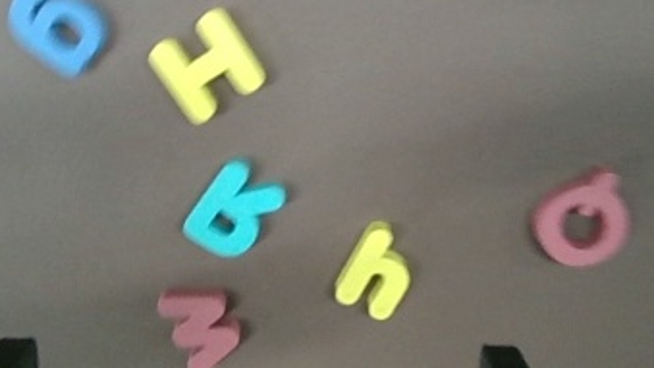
**Question:** What depth does the camera see the mid-table letters at? Write numbers in words.
**Answer:** Twenty-seven centimetres

**Question:** Confirm or deny: the mid-table letters is wider than 5 centimetres.
**Answer:** No

